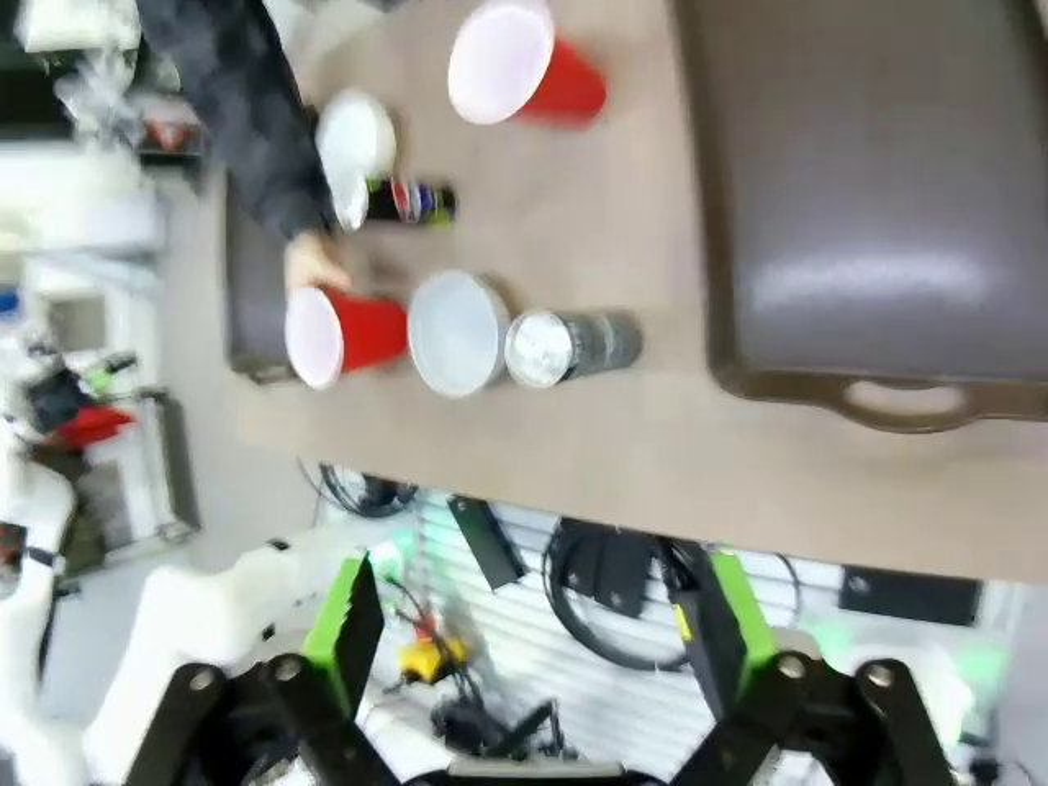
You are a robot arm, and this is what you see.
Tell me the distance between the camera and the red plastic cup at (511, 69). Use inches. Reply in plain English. The photo places the red plastic cup at (511, 69) at a depth of 15.4 in.
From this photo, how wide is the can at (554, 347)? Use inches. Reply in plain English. From the image, the width of the can at (554, 347) is estimated at 1.7 in.
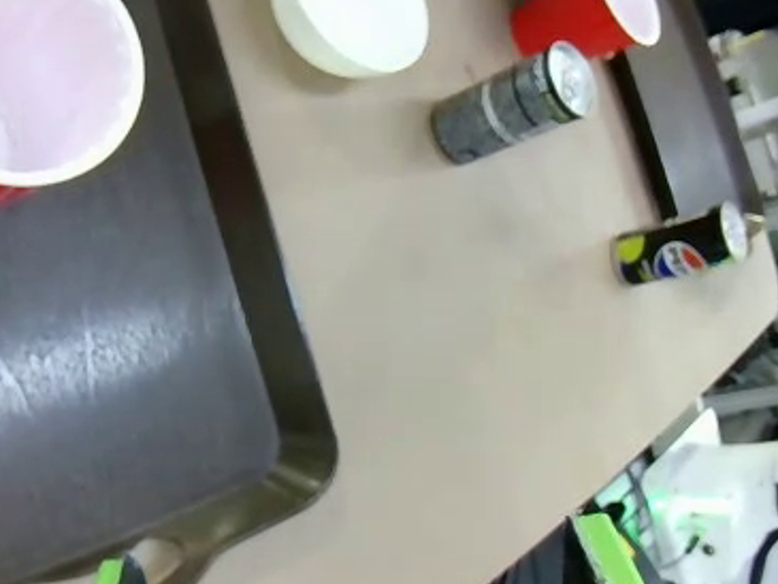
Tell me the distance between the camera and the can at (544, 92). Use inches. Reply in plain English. The photo places the can at (544, 92) at a depth of 19.4 in.
